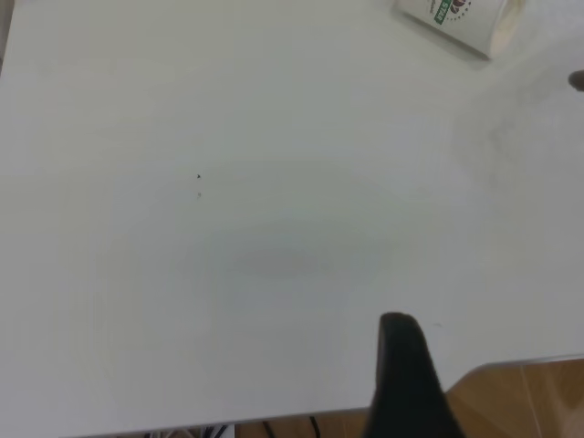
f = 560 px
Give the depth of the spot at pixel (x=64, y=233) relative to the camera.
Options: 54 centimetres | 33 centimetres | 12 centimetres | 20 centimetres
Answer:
54 centimetres
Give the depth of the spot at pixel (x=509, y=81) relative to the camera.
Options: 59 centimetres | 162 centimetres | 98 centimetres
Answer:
59 centimetres
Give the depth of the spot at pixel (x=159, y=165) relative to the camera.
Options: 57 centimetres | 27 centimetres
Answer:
57 centimetres
